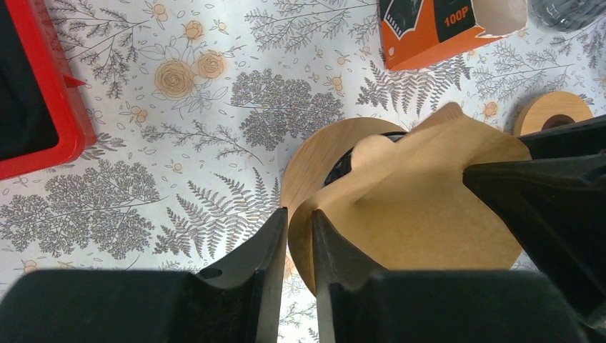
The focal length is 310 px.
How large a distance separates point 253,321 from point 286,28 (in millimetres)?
345

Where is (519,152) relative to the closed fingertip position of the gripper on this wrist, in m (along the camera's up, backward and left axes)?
(0.030, 0.000, -0.108)

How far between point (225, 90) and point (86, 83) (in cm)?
13.7

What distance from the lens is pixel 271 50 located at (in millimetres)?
340

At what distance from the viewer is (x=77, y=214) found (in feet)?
1.045

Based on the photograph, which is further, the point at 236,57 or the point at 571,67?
the point at 571,67

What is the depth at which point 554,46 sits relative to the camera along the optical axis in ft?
1.339

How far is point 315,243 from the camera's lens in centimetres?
10.7

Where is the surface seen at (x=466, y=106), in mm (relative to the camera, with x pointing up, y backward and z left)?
(88, -391, -207)

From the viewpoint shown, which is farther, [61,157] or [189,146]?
[189,146]

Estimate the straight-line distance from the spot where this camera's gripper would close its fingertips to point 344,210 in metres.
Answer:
0.035

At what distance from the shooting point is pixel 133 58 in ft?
1.032

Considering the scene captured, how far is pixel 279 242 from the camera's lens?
0.101 meters

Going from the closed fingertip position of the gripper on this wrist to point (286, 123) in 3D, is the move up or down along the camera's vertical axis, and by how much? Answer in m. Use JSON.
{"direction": "up", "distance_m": 0.077}

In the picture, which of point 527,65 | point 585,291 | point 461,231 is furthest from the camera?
point 527,65

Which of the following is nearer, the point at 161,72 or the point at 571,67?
the point at 161,72

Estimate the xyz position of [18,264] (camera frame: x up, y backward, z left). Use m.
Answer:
(-0.092, -0.313, 0.294)

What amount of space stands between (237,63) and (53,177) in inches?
8.78

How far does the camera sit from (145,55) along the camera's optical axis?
1.038ft

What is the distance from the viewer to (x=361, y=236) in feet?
0.573

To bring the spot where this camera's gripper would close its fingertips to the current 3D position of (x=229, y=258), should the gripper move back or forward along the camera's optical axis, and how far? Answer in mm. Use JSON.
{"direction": "back", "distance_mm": 64}

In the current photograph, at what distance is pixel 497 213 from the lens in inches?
5.94

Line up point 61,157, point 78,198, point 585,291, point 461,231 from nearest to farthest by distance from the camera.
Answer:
point 585,291 → point 461,231 → point 61,157 → point 78,198

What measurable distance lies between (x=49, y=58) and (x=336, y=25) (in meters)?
0.273

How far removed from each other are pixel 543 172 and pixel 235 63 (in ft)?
0.987

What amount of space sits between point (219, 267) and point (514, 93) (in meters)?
0.461

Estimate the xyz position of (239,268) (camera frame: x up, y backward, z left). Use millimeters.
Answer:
(-23, -77, 16)
